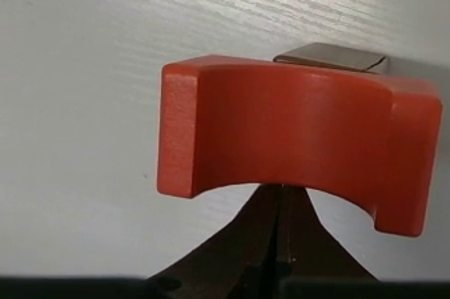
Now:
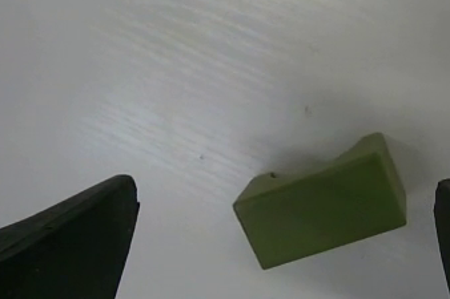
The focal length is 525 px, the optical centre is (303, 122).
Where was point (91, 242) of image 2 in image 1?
on the gripper
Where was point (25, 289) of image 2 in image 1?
on the gripper
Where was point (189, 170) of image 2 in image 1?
out of view
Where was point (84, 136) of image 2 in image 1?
out of view
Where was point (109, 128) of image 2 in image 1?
out of view
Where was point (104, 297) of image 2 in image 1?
on the gripper
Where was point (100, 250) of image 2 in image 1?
on the gripper
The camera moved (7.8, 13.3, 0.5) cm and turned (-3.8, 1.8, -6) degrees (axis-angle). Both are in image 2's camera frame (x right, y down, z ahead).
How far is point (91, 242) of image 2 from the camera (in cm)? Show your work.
Match in image 1: it moves with the camera, so can't triangulate
Depth by eye ≈ 11.9 cm
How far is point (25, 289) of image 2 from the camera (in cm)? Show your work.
Match in image 1: it moves with the camera, so can't triangulate
Depth by eye ≈ 9.2 cm
